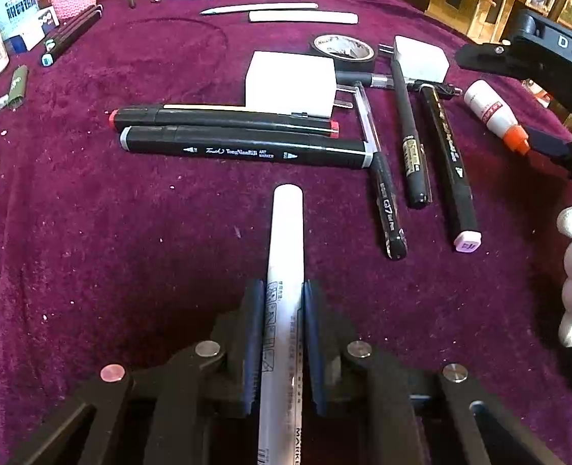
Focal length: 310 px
- How much greater is the camera distance to the orange cap at [516, 139] than to the white marker at [283, 271]? Reply in plain English.
- Roughly 67mm.
- 500mm — is the tape roll at [344, 48] closer than that to the camera? Yes or no?
- yes
- Does the white charger block at [291, 84] or the surface at [309, 53] sit farther from the camera? Reply in plain English.
- The surface at [309, 53], by depth.
- Please estimate how far the white charger block at [291, 84] lies from the tape roll at [344, 48]. Reply in plain English.
- roughly 118mm
